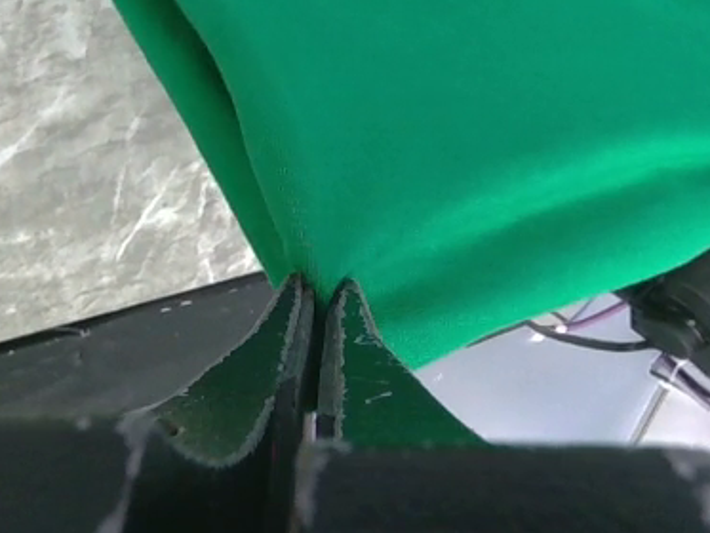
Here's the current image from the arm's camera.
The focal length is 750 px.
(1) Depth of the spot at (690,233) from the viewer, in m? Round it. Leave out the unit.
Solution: 0.22
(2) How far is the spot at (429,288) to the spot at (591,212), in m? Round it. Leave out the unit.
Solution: 0.06
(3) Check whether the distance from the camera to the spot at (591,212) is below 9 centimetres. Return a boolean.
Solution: False
